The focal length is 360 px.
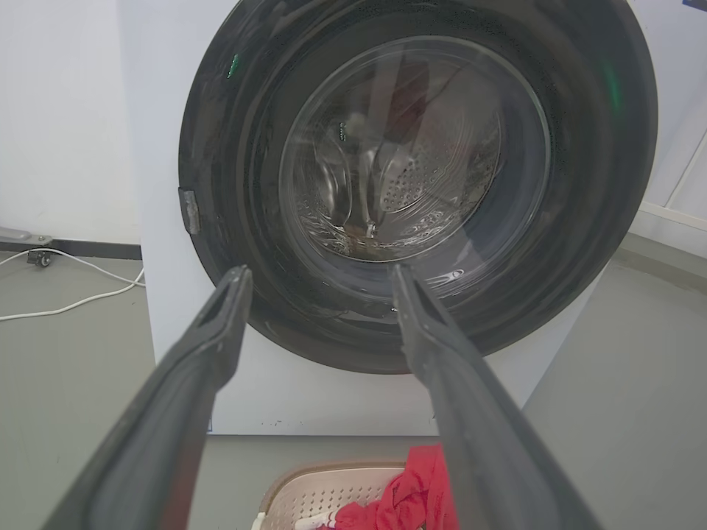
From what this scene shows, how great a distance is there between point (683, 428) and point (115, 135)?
1498mm

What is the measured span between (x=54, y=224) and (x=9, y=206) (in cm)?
12.4

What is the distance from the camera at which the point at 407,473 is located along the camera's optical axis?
0.490 meters

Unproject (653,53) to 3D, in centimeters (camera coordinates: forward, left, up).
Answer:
(38.7, -32.6, 23.0)

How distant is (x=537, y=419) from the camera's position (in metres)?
0.758

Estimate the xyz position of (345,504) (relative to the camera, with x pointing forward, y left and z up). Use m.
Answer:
(0.509, 0.011, -0.335)

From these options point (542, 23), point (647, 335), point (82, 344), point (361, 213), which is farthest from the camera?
point (647, 335)

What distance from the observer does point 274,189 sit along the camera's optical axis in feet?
1.293

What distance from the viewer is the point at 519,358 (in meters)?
0.601

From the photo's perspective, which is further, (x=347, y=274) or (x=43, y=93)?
(x=43, y=93)

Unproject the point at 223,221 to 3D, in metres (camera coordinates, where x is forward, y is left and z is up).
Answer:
(0.378, 0.139, 0.047)

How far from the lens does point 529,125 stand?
39.8cm

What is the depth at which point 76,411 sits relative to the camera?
2.024ft

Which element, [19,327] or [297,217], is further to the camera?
[19,327]

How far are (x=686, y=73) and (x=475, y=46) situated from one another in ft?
0.870

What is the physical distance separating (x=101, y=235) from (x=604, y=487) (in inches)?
52.83

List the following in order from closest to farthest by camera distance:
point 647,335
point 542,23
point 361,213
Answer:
point 542,23 < point 361,213 < point 647,335

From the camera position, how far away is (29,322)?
0.779 m

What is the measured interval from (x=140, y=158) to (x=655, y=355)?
4.155 feet

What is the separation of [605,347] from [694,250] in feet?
3.282

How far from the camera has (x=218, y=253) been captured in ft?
1.287

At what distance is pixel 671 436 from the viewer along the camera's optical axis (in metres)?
0.765

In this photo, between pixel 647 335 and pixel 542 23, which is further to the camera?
pixel 647 335
